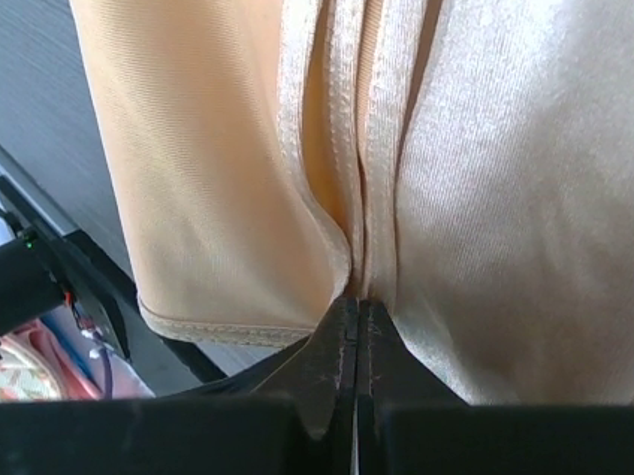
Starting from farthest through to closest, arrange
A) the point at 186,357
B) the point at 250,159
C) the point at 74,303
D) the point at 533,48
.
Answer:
the point at 74,303 > the point at 186,357 > the point at 250,159 > the point at 533,48

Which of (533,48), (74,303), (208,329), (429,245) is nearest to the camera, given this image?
(533,48)

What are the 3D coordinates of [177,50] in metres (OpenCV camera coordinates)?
(-0.032, -0.044, 0.140)

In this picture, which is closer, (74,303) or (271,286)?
(271,286)

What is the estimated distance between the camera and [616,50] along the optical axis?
0.073 meters

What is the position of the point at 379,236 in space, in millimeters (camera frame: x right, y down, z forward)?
(14, 0, 126)

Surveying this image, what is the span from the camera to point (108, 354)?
514 millimetres

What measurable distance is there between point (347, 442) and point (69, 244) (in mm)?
405

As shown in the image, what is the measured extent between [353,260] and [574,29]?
0.076 meters

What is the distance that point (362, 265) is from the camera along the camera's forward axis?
0.450ft

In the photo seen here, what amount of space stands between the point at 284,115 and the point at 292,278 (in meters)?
0.051

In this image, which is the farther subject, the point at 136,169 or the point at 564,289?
the point at 136,169

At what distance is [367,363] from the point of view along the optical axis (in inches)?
3.88

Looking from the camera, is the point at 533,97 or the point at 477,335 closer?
the point at 533,97

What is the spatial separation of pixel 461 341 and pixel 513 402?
0.017 m

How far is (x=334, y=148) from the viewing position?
0.414 feet

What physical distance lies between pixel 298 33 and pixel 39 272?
1.315ft

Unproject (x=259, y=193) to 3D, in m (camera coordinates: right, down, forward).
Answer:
(-0.014, -0.011, 0.153)

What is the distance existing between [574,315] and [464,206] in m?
0.027

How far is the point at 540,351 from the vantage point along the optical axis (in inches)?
4.24

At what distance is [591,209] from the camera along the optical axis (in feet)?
0.280

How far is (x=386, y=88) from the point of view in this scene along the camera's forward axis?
0.106 metres

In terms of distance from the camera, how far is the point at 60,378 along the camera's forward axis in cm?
73.2
